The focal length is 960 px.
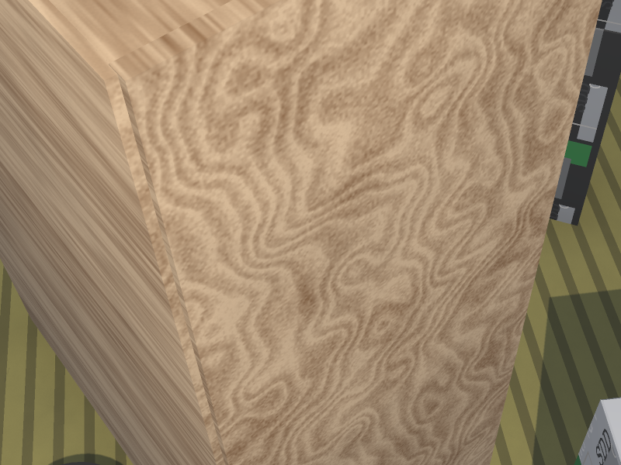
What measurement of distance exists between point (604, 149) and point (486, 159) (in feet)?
1.946

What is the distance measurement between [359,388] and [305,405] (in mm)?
34

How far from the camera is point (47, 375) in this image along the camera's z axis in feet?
2.587

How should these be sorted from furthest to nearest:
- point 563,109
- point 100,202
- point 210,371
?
point 563,109
point 210,371
point 100,202

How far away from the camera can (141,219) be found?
266mm

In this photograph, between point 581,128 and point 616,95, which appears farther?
point 616,95

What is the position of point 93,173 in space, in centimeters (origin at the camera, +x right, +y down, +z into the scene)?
(-6.5, -1.8, 28.7)

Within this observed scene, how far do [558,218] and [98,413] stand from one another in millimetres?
429

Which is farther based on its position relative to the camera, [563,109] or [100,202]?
[563,109]

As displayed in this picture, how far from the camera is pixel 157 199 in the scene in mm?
255

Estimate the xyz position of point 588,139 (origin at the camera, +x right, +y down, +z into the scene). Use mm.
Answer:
(223, -75, 773)

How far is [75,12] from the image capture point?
0.238m

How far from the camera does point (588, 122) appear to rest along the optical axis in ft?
2.492

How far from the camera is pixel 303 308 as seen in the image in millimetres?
344

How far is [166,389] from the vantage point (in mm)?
394

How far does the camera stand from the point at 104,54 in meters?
0.228

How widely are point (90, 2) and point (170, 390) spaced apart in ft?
0.623

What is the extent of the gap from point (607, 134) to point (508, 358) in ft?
1.523

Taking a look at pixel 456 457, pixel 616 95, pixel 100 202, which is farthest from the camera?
pixel 616 95

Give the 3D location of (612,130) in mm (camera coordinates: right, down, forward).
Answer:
(290, -98, 926)

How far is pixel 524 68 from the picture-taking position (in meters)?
0.334

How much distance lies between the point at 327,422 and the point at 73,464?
0.352 m

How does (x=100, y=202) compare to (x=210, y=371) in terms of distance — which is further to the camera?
(x=210, y=371)
